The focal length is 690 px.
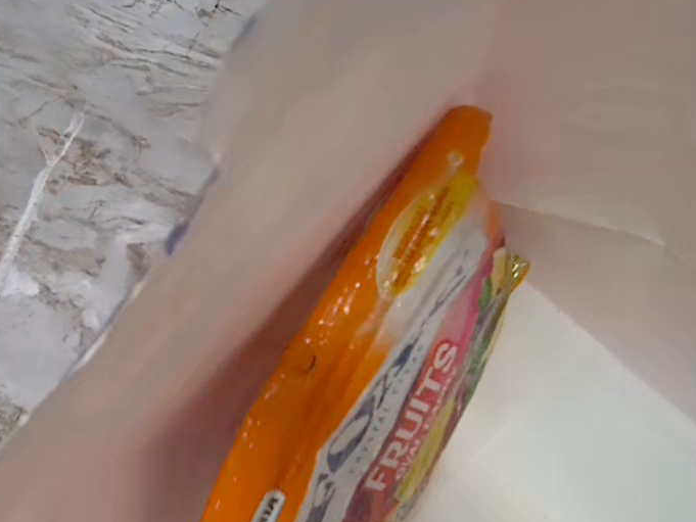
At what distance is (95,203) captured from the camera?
353mm

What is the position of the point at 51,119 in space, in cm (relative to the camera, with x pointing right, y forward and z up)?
(-17.3, 38.4, 8.0)

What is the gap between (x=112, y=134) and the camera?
39.4 centimetres

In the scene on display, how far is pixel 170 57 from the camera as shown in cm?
46.5

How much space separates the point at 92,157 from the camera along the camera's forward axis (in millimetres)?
376

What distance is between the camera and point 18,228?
322mm

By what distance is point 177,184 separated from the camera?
38.6 centimetres

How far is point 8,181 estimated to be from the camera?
340mm

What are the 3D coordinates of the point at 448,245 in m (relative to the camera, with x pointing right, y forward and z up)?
(0.019, 0.157, 0.002)

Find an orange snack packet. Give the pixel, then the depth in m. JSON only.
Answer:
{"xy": [344, 399], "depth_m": 0.142}

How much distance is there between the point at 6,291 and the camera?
0.295 m
